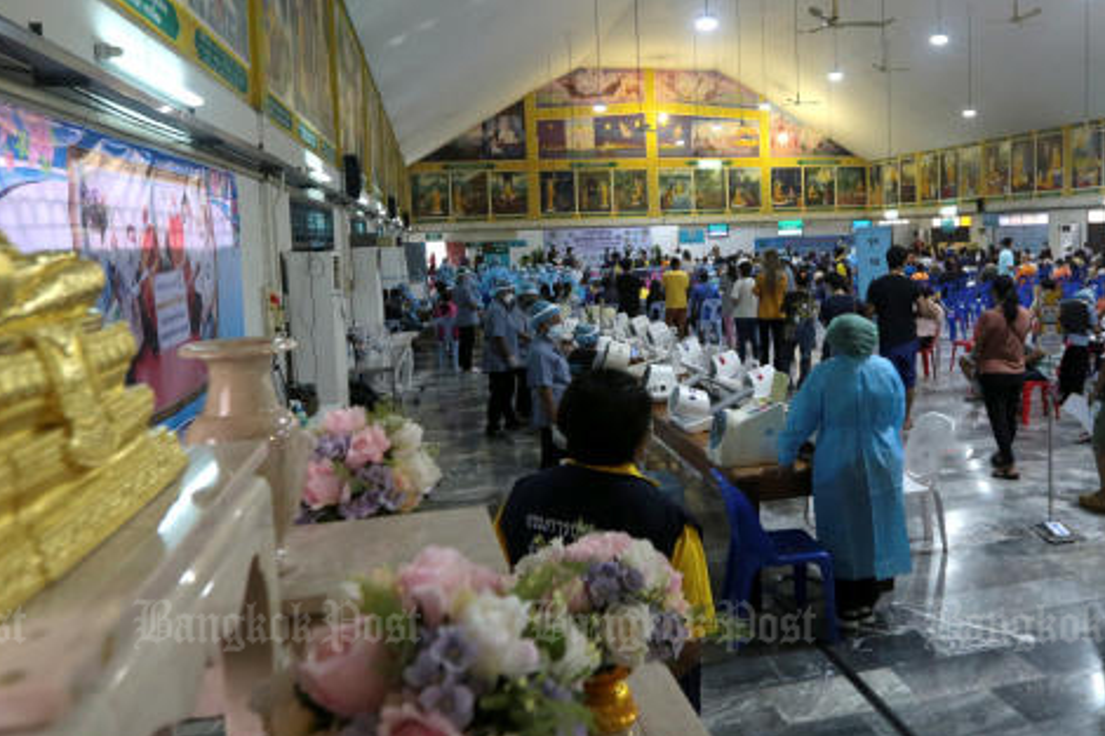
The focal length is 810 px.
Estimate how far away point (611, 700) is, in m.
1.86
